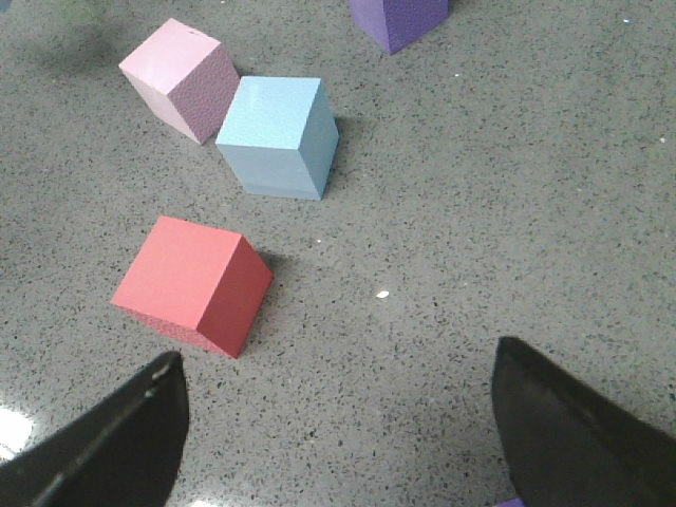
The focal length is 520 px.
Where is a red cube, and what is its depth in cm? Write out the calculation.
Pixel: (195, 282)
Endpoints: (137, 256), (258, 307)
Size in the image = √((258 - 137)² + (307 - 256)²) = 131 px
Physical size ≈ 8.1 cm
Depth = focal length · physical size / size in the image = 520 · 8.1 / 131 = 32.2 cm
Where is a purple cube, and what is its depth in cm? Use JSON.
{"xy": [395, 21], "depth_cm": 41.2}
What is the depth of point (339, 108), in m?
0.420
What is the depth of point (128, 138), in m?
0.454
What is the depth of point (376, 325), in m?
0.327
